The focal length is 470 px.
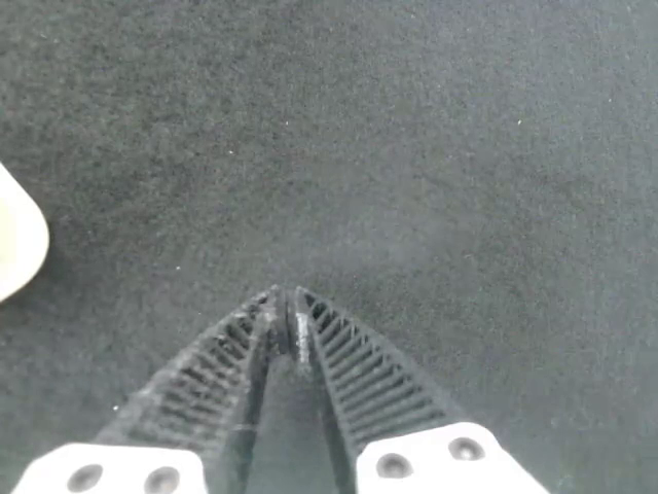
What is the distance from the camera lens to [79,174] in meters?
0.15

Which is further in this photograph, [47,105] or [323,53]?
[323,53]

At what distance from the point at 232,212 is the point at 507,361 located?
11.0cm

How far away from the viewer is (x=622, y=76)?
0.667 feet

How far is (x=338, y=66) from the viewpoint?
0.580ft

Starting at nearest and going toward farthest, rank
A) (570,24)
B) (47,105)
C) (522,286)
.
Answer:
(47,105) < (522,286) < (570,24)

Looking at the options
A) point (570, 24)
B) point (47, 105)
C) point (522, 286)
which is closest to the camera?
point (47, 105)

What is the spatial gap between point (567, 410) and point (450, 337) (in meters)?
0.05

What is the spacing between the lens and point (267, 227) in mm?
160

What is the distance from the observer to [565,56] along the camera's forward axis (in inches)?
7.85

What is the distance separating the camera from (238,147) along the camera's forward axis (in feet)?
0.54

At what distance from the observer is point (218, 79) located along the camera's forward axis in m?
0.17

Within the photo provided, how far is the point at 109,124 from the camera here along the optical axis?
0.512 ft

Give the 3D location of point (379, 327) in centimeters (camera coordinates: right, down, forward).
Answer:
(1.9, 3.0, 16.1)

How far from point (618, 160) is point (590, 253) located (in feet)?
0.14

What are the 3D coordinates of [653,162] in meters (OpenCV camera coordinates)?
(0.139, -0.033, 0.197)

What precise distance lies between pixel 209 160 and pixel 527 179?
122 mm

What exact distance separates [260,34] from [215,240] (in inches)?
3.11

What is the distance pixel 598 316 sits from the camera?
17.8 centimetres

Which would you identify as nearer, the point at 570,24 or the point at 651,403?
the point at 651,403

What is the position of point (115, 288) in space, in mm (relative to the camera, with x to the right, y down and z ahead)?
(-65, 15, 147)

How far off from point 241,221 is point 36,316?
67mm

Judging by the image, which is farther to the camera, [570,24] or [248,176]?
[570,24]
